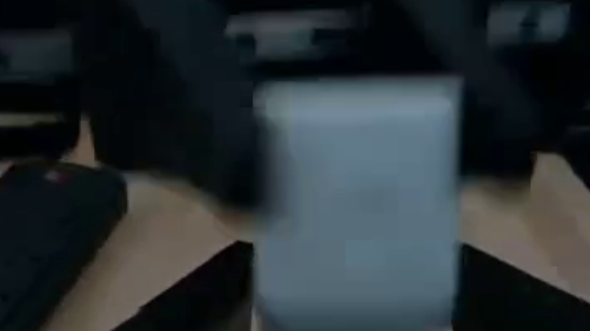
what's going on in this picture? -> it's a dark, blurry close-up of a pale grey, boxy object in front of the camera, with black shapes around it and a light tan surface below.
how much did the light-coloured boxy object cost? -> can't tell from the photo
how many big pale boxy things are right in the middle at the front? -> just one
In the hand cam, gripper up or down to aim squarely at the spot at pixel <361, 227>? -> Up
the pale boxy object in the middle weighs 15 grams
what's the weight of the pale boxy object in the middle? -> 15 grams
